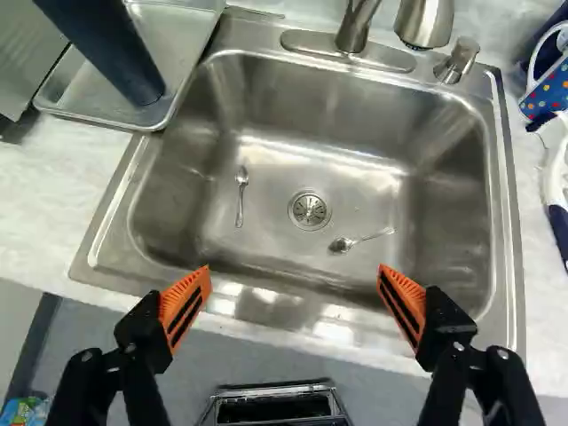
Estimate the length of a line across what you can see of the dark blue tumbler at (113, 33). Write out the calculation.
Actual span ≈ 7.8 cm
Edge pixels: (87, 58), (130, 18)
Span in the image = sqrt((130 - 87)^2 + (58 - 18)^2) = 59 px
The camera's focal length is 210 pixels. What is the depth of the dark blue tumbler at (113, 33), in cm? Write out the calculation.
Depth = focal length * actual span / span in the image = 210 * 7.8 / 59 = 27.8 cm
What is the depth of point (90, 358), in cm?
9.9
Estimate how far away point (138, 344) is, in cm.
10.4
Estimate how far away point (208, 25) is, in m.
0.40
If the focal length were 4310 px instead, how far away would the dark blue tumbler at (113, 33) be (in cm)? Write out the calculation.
Depth = focal length * actual span / span in the image = 4310 * 7.8 / 59 = 569.8 cm
